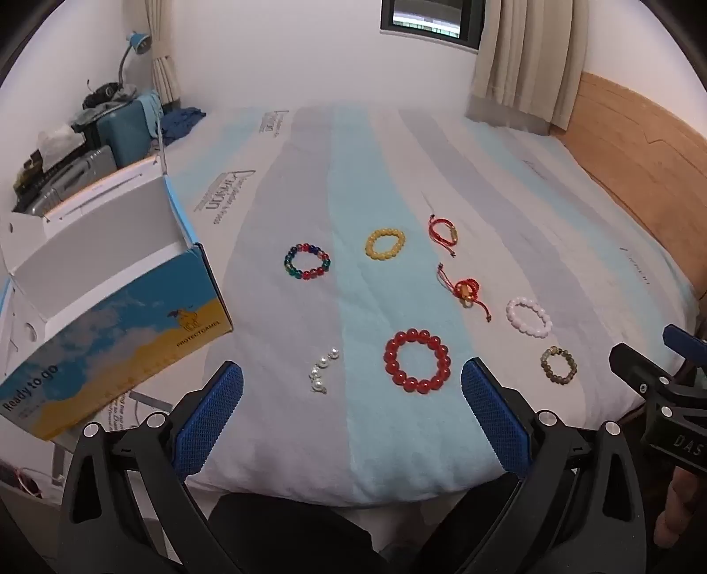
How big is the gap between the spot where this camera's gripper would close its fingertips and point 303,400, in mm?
134

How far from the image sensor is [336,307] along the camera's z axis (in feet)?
1.029

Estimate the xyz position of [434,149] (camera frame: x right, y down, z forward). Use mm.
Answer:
(272, -456, 770)

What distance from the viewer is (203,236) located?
392mm

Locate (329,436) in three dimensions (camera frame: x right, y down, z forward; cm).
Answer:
(-1.9, 13.0, 21.7)

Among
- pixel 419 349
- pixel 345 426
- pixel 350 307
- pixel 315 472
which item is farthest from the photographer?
pixel 350 307

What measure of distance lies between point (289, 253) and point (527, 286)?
0.359 metres

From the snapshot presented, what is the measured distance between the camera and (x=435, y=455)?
0.678 ft

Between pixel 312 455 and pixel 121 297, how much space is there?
21.0 centimetres

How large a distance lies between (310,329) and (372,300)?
0.268ft

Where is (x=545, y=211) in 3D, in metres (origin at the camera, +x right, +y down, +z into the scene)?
(0.501, -0.203, 0.549)

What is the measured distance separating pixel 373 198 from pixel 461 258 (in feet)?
0.692

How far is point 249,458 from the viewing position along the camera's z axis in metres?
0.198

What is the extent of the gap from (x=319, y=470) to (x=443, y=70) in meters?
1.474

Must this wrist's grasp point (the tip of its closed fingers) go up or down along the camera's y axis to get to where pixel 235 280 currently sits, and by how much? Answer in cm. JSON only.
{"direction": "up", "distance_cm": 4.8}

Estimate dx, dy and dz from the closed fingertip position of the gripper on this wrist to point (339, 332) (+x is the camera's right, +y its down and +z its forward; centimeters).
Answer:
(-1.2, 1.1, 16.1)

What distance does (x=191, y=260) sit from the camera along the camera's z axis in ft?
0.644

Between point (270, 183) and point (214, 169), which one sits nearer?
point (270, 183)

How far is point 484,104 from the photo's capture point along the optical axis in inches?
41.03

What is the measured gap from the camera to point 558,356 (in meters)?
0.272

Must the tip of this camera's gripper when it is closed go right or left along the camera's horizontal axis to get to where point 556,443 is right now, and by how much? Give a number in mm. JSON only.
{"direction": "right", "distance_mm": 57}

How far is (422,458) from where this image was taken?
205 millimetres

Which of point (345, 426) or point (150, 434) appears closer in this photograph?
point (150, 434)

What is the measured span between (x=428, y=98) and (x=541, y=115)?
65.7cm

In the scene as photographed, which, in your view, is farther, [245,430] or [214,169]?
[214,169]

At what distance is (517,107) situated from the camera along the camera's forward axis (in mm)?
950

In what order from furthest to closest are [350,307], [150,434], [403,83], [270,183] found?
[403,83], [270,183], [350,307], [150,434]
